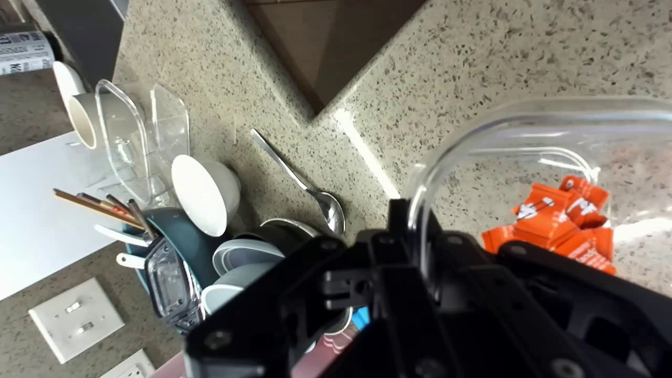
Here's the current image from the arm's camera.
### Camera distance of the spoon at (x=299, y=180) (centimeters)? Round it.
47

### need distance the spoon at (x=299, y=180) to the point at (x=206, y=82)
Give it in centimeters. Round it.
21

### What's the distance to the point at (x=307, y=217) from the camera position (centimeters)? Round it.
50

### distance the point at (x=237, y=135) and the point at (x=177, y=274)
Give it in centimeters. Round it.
24

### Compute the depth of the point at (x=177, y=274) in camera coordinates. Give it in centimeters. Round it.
60

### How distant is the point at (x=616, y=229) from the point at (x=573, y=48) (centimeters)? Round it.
13

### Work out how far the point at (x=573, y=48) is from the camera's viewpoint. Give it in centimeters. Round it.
26

